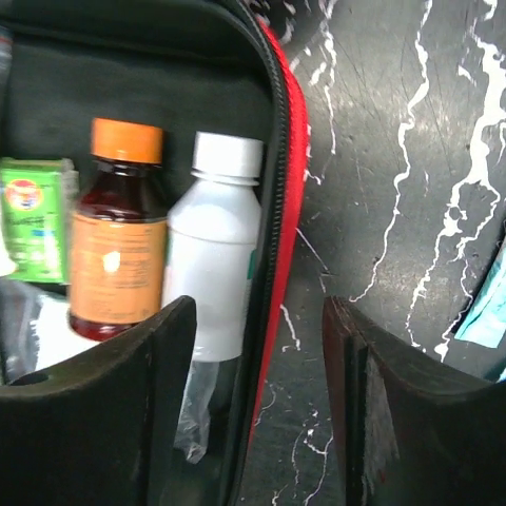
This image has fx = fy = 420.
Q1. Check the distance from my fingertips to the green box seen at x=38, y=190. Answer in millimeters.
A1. The gap is 128 mm.

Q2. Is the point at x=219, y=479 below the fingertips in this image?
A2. Yes.

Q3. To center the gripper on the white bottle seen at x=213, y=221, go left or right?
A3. Left, as far as I can tell.

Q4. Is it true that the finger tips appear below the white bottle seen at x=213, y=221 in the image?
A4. Yes.

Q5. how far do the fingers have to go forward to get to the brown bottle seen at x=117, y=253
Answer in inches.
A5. Still 1.3 in.

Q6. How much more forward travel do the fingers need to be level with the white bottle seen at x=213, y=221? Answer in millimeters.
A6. About 41 mm.

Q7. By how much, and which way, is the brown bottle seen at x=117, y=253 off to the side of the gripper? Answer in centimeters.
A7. It comes to 6.2 cm left.

